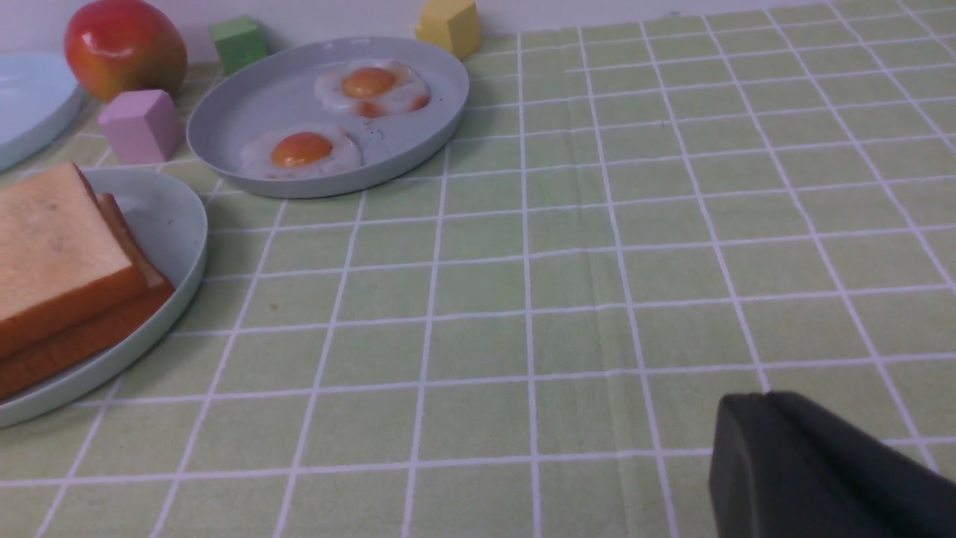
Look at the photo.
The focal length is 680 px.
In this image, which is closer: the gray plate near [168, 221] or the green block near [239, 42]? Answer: gray plate
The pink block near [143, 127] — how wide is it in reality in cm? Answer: 4.5
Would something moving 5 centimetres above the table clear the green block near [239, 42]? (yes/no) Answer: yes
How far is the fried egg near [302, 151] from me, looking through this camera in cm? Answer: 42.6
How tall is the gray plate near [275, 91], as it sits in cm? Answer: 1.9
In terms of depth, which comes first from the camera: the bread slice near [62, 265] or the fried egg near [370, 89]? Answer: bread slice
